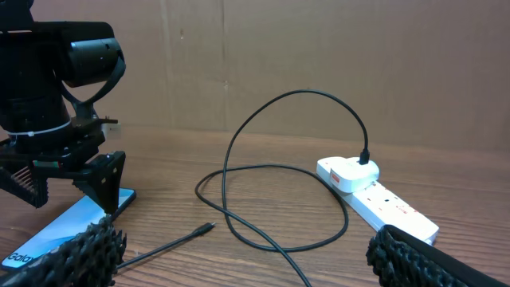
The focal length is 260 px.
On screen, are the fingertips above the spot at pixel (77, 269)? yes
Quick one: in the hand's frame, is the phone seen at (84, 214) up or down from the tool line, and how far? 0.172 m down
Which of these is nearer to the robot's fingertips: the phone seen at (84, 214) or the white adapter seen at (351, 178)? white adapter
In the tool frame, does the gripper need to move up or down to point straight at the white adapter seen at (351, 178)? down
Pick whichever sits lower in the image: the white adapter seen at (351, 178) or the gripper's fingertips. the gripper's fingertips
